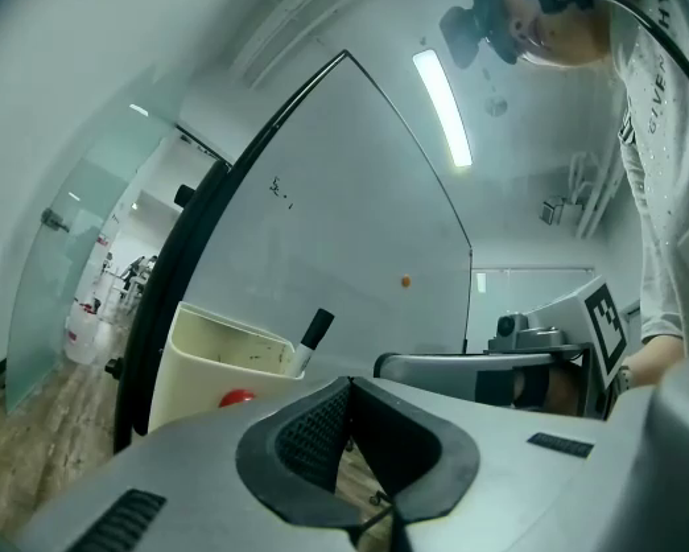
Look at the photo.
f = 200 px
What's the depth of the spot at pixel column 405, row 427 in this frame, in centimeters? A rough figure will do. About 6 centimeters.
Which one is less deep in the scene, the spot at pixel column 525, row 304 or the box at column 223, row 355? The box at column 223, row 355.
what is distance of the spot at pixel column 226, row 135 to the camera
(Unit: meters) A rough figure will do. About 1.94 meters.
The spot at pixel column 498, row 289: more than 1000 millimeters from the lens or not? Yes.
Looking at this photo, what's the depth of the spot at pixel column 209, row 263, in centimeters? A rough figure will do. About 21 centimeters.
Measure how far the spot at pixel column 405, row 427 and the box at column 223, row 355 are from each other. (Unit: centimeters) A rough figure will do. About 18 centimeters.
